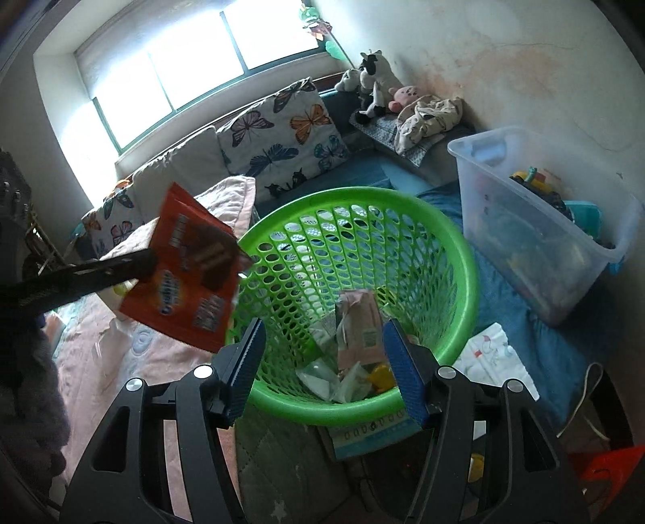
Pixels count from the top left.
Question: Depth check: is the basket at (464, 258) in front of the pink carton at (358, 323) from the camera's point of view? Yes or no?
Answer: Yes.

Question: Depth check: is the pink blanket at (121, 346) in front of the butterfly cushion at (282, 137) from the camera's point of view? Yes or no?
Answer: Yes.

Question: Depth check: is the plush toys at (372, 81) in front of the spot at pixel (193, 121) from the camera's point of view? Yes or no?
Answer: Yes.

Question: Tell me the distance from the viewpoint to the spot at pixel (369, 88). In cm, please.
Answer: Approx. 96.8 centimeters.

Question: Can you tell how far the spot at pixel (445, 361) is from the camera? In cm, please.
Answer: Approx. 14.7 centimeters.

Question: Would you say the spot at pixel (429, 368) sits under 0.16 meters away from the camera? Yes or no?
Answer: Yes.

